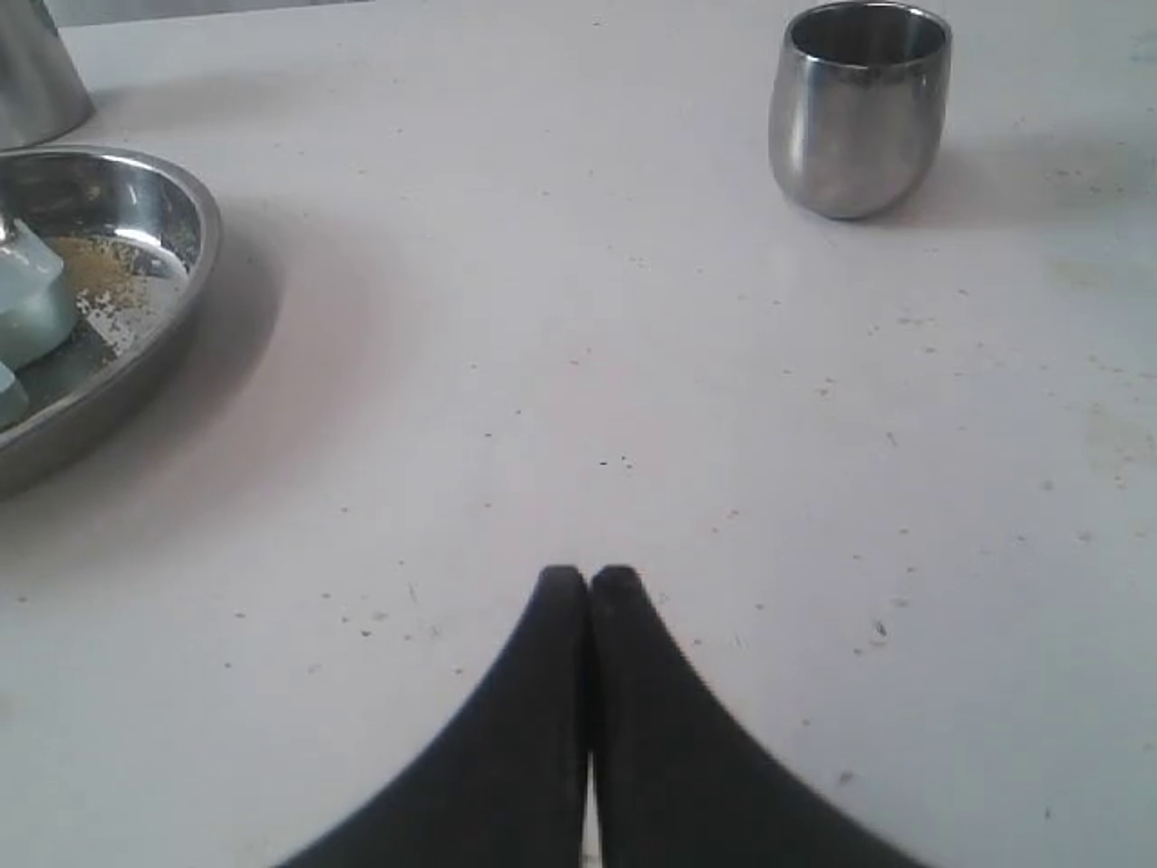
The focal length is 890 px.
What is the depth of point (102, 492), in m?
0.326
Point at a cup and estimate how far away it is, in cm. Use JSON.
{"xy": [861, 80], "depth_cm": 36.9}
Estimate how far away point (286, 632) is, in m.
0.277
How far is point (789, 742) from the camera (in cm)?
24.1
